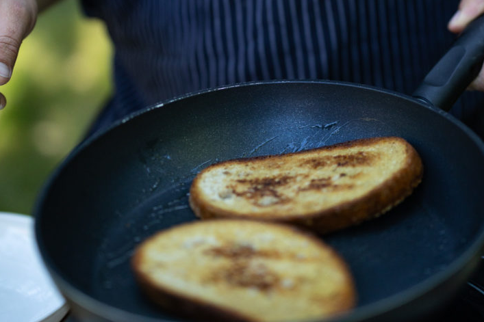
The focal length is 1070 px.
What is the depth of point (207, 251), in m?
0.576
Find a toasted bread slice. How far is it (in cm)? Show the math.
Position in the image: (311, 185)
Opposite edges: (189, 197), (421, 173)
Size in the image = sqrt((421 - 189)**2 + (197 - 173)**2) = 233 px
Physical size ~ 14.0 cm
Depth = focal length * physical size / size in the image = 1070 * 14.0 / 233 = 64.3 cm
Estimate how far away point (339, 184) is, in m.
0.643
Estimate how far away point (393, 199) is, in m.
0.632
